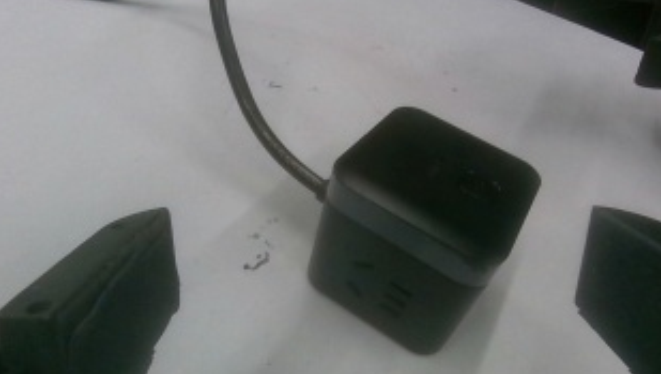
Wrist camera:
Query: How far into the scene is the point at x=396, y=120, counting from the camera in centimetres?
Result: Approximately 17.1 centimetres
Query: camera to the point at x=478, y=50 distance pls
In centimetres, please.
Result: Approximately 37.3 centimetres
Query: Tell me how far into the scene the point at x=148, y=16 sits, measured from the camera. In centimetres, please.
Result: Approximately 30.8 centimetres
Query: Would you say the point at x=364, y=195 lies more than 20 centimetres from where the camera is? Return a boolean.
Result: False
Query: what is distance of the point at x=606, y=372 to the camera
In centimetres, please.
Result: Approximately 17.8 centimetres
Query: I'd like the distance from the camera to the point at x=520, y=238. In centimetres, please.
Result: Approximately 22.5 centimetres
